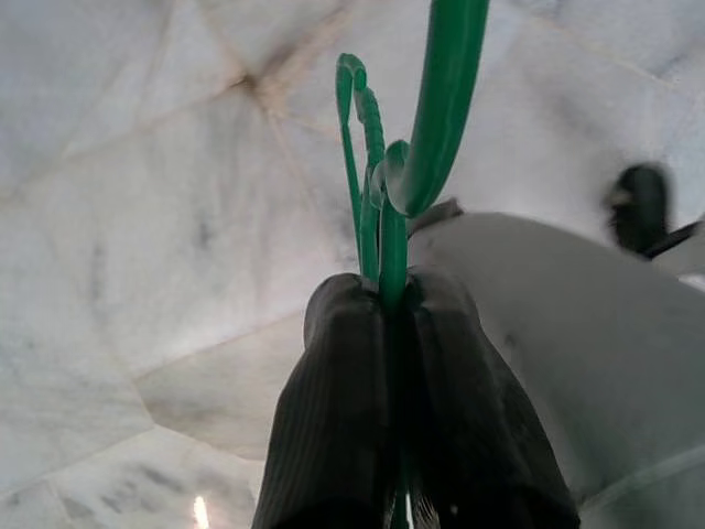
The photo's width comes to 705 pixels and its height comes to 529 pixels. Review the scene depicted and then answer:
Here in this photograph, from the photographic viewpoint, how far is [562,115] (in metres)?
0.587

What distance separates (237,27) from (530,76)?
15.12 inches

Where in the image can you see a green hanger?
(381, 203)

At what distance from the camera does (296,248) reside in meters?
0.628

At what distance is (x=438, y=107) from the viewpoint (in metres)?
0.057

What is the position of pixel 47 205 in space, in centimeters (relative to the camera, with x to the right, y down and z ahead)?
(-43.1, -7.9, 62.0)

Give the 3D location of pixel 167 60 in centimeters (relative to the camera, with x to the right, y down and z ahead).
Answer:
(-24.6, -26.4, 58.0)

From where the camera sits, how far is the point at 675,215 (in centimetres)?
61.7

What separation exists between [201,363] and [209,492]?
21.9 centimetres

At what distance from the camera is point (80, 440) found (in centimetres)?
68.1

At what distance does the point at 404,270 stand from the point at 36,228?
71.4cm

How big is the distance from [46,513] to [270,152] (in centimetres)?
66.8

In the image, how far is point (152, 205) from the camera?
0.618m

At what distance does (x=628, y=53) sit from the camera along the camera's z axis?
1.878 ft

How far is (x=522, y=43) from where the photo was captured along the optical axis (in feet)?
1.875
